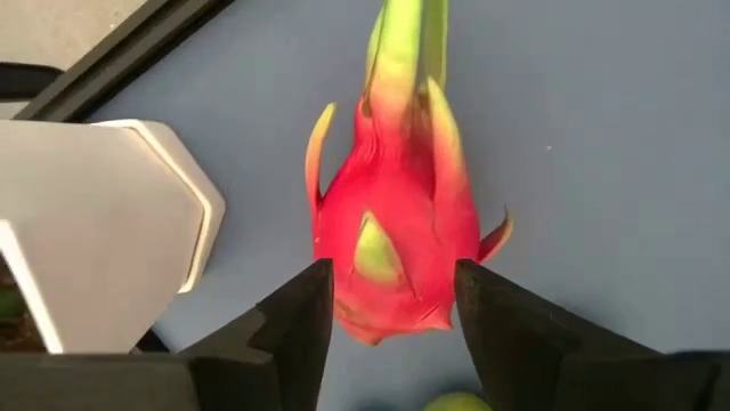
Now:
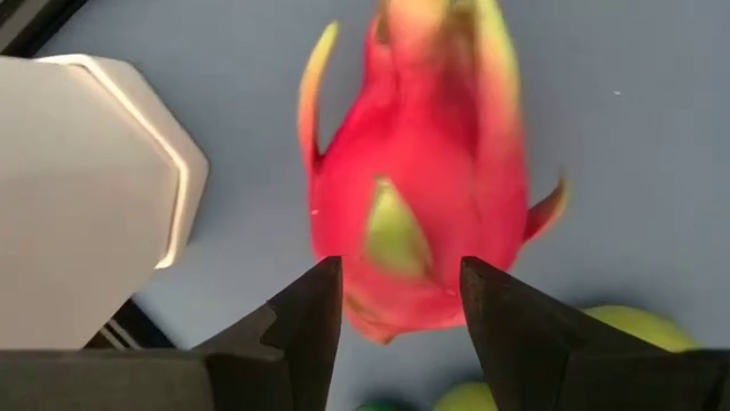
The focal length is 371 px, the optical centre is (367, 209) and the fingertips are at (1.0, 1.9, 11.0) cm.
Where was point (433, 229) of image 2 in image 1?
[406, 251]
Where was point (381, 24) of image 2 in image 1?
[365, 104]
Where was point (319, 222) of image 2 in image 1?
[320, 247]
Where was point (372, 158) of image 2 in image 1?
[359, 198]
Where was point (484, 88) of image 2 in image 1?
[437, 148]
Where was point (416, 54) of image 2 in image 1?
[391, 124]
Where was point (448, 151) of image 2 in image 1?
[415, 193]
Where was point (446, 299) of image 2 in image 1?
[418, 304]
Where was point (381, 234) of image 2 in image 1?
[367, 254]
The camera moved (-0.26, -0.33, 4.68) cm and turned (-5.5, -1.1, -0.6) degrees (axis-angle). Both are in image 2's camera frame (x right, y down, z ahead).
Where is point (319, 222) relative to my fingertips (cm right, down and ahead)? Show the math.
Same point in image 1: (320, 247)
Lens distortion: small, but the point shifts too little to triangulate reliably
Depth by eye ~ 13.5 cm
Right of the camera = (x - centre x) * depth / focal length = (319 - 367) * 13.5 / 371 = -1.7 cm
Down from the camera = (y - centre y) * depth / focal length = (222 - 209) * 13.5 / 371 = 0.5 cm
Offset = (right, down, depth) - fingertips = (-1.7, 0.5, 13.5) - (1.0, 1.9, 11.0) = (-2.7, -1.4, 2.5) cm
Would closing now pinch that exact spot? no
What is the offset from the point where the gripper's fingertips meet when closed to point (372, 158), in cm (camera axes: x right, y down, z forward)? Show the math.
Same point in image 1: (359, 198)
Lens distortion: small
Corrected for the turn = (359, 198) rotated by (5.5, 1.1, 0.6) degrees = (366, 162)
Disparity in x = 366 - 372 = -6 px, too small to triangulate
Depth by eye ~ 11.8 cm
Right of the camera = (x - centre x) * depth / focal length = (372 - 367) * 11.8 / 371 = 0.2 cm
Down from the camera = (y - centre y) * depth / focal length = (158 - 209) * 11.8 / 371 = -1.6 cm
Offset = (right, down, depth) - fingertips = (0.2, -1.6, 11.8) - (1.0, 1.9, 11.0) = (-0.8, -3.5, 0.8) cm
Would closing now pinch that exact spot? no
